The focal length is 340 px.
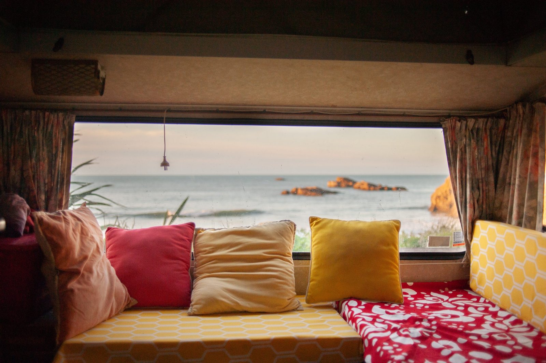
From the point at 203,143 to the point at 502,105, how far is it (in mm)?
2441

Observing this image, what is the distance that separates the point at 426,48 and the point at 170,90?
1679 mm

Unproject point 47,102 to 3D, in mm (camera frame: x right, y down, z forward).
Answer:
(-1676, -585, 2551)

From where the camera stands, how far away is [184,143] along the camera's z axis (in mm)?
2906

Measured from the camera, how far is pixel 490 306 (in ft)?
7.38

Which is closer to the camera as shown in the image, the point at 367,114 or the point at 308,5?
the point at 308,5

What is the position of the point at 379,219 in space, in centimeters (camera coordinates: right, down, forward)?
(91, 33, 295)

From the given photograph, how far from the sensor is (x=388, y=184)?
303 inches

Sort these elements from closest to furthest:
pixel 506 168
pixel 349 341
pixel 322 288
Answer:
pixel 349 341, pixel 322 288, pixel 506 168

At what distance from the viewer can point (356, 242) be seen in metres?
2.27

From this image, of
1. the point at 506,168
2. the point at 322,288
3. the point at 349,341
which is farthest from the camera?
the point at 506,168

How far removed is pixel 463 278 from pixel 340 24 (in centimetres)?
218

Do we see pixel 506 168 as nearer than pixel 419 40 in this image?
No

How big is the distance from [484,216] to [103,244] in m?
2.76

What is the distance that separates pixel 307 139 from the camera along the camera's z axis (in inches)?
120

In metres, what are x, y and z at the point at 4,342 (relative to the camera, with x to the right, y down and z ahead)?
(-1.44, 0.87, 1.84)

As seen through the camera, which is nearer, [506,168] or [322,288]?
[322,288]

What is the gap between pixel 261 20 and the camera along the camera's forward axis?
2.03 meters

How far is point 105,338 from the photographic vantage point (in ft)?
5.63

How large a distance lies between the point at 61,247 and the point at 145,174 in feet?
5.04

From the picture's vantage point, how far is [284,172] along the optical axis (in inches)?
130

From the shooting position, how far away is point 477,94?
2523 millimetres

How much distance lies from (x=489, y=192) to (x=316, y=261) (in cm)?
155
